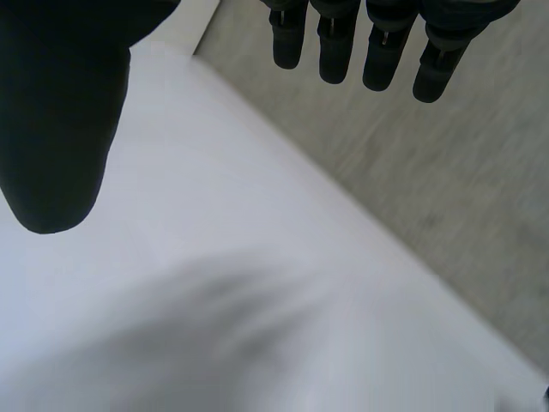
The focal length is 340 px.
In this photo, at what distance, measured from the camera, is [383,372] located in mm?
293

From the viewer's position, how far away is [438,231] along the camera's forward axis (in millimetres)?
632

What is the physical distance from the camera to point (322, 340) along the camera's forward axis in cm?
27.9

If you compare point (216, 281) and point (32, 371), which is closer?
point (32, 371)

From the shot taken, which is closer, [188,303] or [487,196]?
[188,303]

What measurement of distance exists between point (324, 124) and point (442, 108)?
0.786 feet

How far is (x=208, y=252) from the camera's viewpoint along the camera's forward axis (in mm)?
284

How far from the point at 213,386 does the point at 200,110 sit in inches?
18.65

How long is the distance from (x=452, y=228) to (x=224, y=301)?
1.711ft

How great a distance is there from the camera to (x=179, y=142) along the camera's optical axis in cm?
42.7

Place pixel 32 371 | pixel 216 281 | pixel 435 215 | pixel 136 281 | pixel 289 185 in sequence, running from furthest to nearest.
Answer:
pixel 435 215
pixel 289 185
pixel 216 281
pixel 136 281
pixel 32 371

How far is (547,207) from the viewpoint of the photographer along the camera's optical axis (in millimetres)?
540

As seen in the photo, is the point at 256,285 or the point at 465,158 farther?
the point at 465,158

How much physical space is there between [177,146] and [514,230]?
1.832 feet

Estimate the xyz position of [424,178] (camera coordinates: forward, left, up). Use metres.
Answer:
(0.644, -0.292, 0.048)

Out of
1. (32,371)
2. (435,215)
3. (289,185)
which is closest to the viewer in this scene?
(32,371)

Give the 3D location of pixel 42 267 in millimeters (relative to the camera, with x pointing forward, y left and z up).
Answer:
(189, 129, -36)

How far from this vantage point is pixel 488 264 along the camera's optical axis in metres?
0.587

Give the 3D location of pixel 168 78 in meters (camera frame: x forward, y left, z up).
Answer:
(0.621, 0.190, 0.230)

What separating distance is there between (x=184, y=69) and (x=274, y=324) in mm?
663

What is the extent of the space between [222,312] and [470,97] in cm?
59.3

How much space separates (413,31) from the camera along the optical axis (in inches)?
25.44

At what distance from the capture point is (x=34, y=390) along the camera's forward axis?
0.143m
